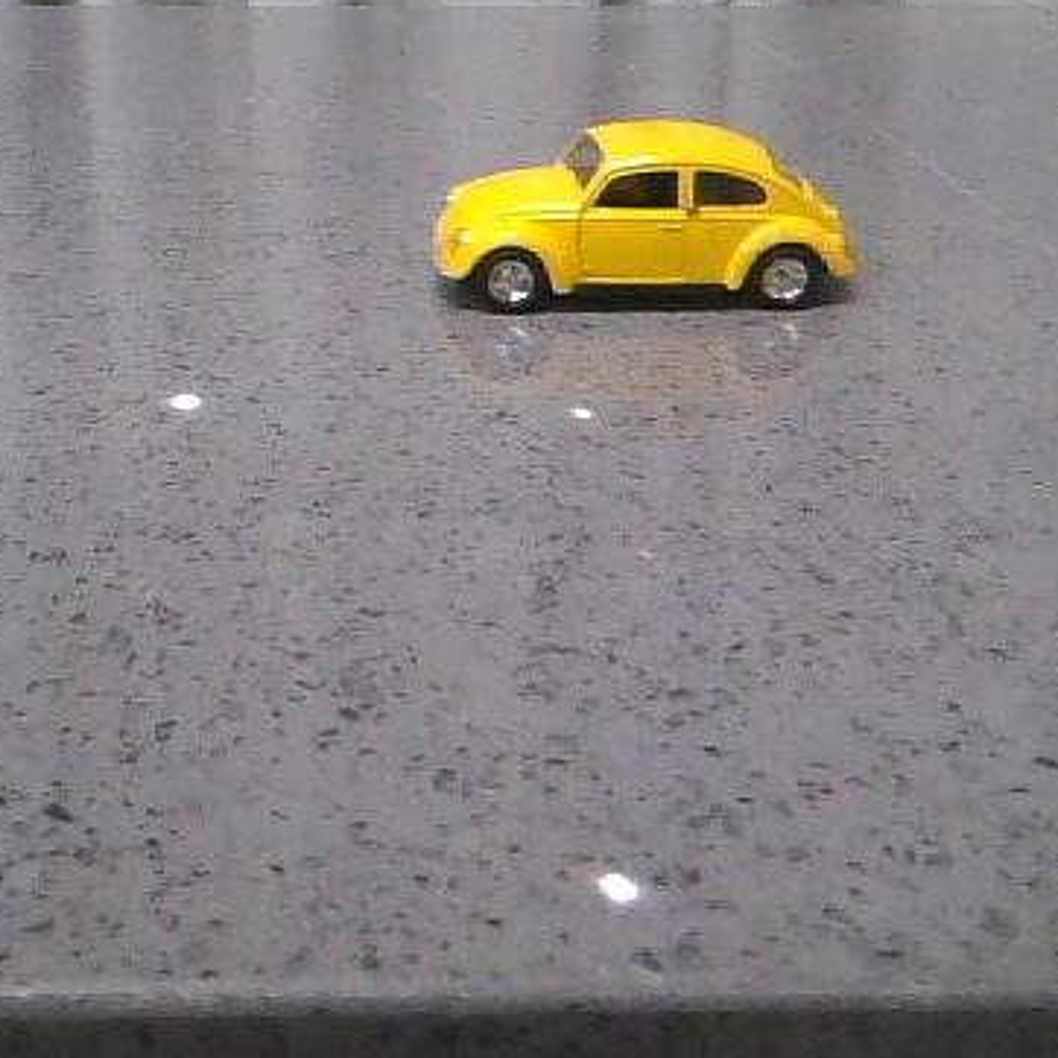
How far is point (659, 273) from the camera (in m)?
0.356
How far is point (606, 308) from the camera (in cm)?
36.1
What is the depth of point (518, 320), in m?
0.358
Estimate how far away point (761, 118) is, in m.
0.772
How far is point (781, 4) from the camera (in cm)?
75.5
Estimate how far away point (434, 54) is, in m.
0.795
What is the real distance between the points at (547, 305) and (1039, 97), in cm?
57.2
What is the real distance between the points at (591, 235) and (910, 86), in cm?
56.4
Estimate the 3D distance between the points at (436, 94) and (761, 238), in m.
0.466
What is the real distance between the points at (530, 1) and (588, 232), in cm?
42.9
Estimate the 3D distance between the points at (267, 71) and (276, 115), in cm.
2.5
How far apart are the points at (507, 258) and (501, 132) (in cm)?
44.3
